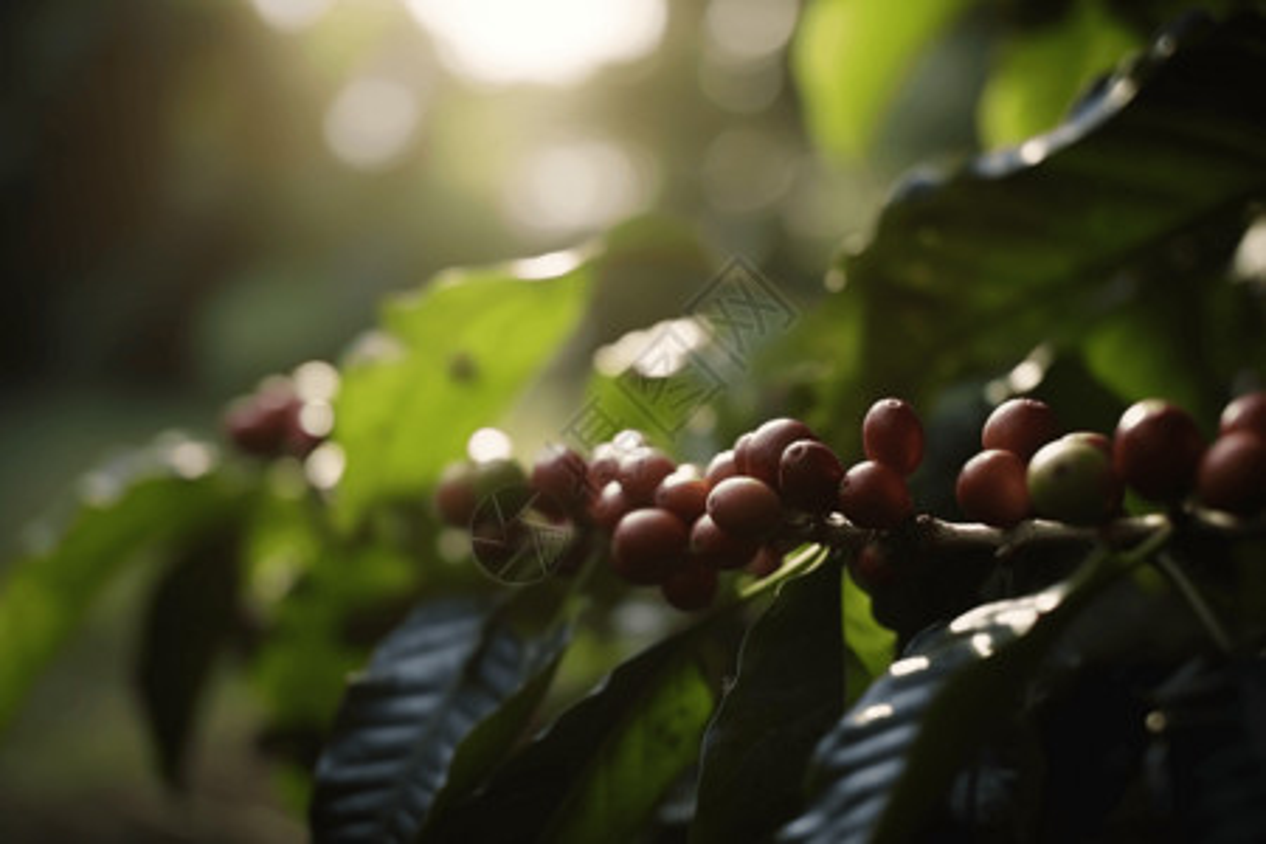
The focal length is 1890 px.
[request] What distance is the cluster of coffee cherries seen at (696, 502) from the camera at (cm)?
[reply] I'd estimate 29.9 cm.
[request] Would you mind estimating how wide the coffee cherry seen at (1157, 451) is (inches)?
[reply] Just about 0.6 in.
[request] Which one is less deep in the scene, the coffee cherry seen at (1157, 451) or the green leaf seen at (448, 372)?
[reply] The closer one is the coffee cherry.
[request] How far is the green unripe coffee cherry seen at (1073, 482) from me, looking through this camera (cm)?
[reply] It's roughly 26.3 cm from the lens.
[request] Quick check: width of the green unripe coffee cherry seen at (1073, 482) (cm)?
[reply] Close to 1.4 cm.
